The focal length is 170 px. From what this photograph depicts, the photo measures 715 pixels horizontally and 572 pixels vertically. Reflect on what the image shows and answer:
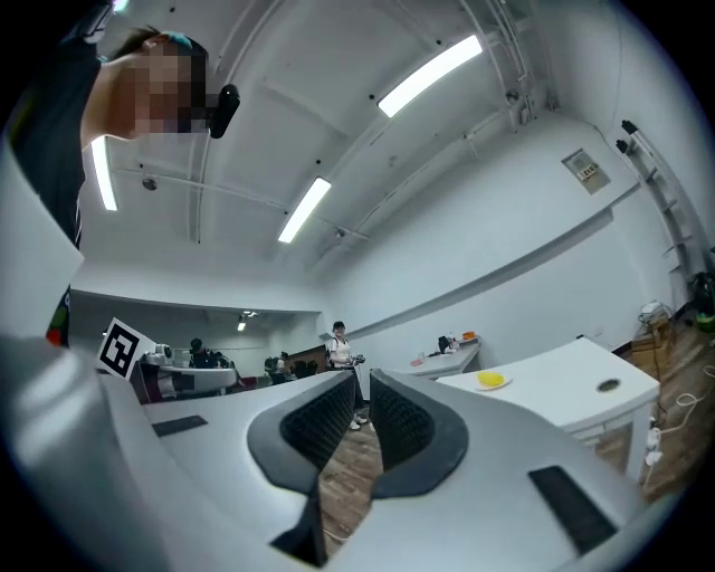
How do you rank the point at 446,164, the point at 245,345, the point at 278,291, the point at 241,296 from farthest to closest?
the point at 245,345 → the point at 278,291 → the point at 241,296 → the point at 446,164

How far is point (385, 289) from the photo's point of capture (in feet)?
9.21

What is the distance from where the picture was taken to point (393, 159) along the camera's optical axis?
2049 millimetres

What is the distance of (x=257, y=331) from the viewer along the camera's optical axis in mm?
6299

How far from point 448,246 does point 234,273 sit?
3705 mm

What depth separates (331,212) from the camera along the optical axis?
2.81 m

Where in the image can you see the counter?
[559, 391]

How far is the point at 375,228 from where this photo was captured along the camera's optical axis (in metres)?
3.09

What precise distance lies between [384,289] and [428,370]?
168.4 cm

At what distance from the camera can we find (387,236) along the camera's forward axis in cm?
287.8

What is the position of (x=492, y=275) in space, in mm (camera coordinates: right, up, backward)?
(1626, 125, -1736)

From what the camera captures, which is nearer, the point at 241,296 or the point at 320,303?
the point at 241,296

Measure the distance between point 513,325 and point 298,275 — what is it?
3.96 m

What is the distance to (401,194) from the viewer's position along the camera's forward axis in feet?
8.04

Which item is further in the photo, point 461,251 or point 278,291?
point 278,291

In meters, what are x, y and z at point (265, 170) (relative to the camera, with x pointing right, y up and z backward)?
(-1.271, 1.586, -1.887)

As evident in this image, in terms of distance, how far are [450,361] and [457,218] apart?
1791 mm

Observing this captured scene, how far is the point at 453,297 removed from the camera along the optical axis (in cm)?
208.2
